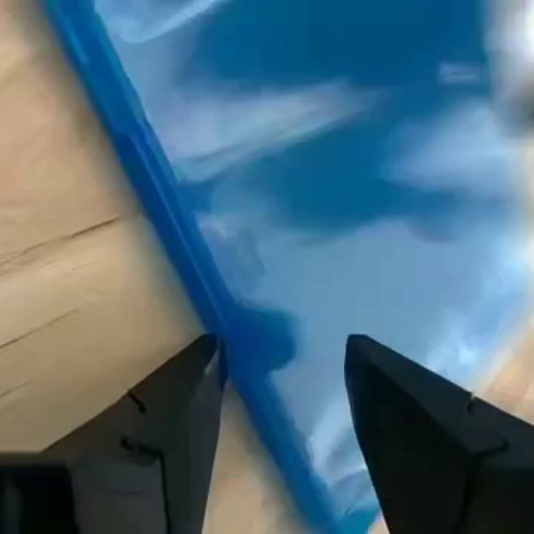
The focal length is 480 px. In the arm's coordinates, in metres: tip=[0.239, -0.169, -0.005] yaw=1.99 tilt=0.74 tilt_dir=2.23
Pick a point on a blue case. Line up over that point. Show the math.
Blue case: pixel (315, 135)
Where the gripper would land: (251, 343)
Offset right in the picture ≈ 0.021 m
Offset up in the picture ≈ 0.051 m
Picture right, in the arm's axes = (cos(yaw), sin(yaw)) = (cos(1.99), sin(1.99)) = (-0.407, 0.913)
Picture up, in the arm's axes = (-sin(yaw), cos(yaw)) = (-0.913, -0.407)
Move = offset right × picture right + offset up × picture up = 0.021 × (-0.407, 0.913) + 0.051 × (-0.913, -0.407) = (-0.055, -0.002) m
Target = tip + move = (0.239, -0.169) + (-0.055, -0.002) = (0.184, -0.171) m
Length of the move = √((-0.055)² + (-0.002)²) = 0.055 m
Lined up before the move (within 0.02 m)? 0.055 ≥ 0.02, so no
